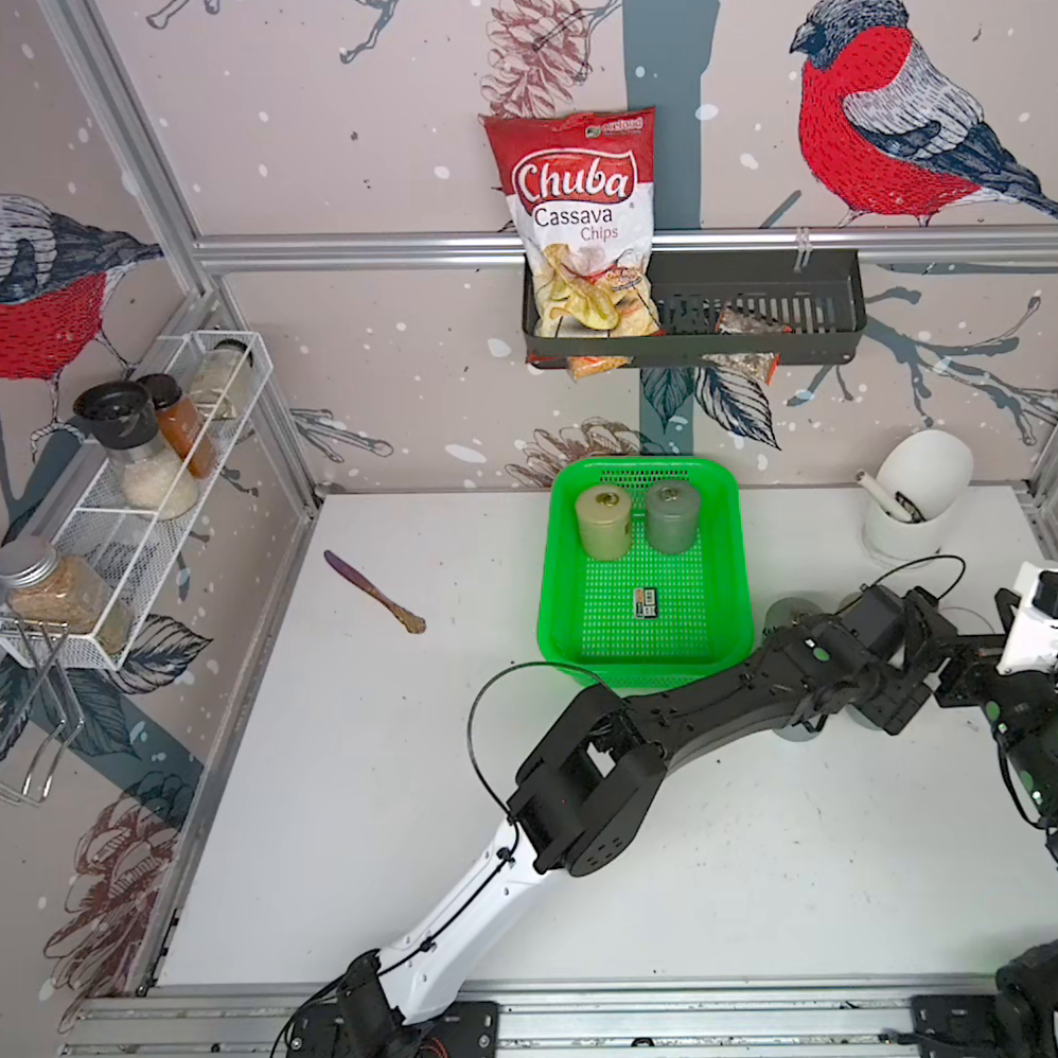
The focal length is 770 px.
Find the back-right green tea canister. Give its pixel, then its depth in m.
(670, 504), 1.086 m
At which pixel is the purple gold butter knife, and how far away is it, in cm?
(413, 623), 106.6 cm
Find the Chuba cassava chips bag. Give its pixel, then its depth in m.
(585, 242), 0.851 m
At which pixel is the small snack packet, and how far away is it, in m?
(737, 322), 0.925 m
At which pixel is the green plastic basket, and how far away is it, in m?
(646, 581), 1.107 m
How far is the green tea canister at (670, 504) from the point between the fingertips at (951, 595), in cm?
46.2
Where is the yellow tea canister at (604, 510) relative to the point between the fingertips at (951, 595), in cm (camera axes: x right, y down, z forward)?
-33.4, -9.9, 37.8
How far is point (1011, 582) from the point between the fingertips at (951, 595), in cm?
10.1
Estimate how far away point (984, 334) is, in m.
1.10
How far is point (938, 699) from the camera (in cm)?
64.6
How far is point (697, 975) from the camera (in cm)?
79.7
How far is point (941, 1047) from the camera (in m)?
0.73
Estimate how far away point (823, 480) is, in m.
1.26
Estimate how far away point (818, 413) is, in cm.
119.0
